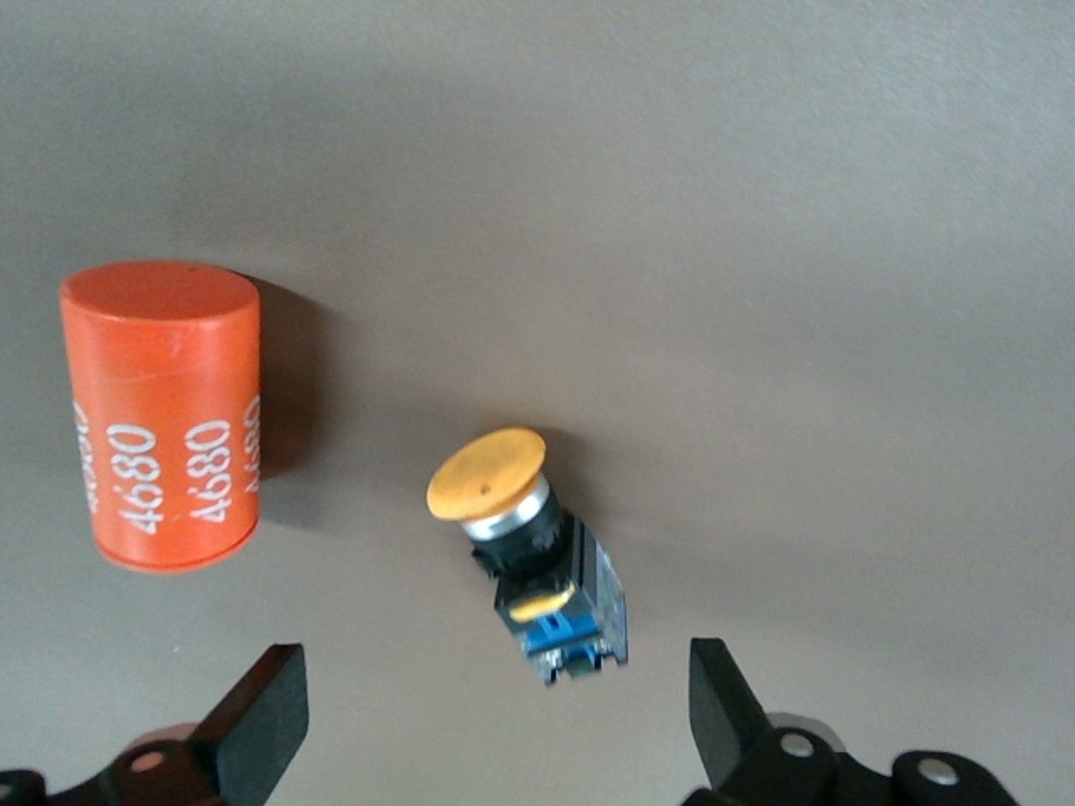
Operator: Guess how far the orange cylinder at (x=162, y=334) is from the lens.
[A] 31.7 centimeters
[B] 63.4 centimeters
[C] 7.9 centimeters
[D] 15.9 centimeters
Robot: [D]
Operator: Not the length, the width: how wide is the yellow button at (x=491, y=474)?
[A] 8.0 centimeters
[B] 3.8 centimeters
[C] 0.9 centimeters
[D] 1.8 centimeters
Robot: [B]
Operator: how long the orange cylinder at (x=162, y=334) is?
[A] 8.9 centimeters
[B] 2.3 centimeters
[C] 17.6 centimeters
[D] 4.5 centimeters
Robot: [A]
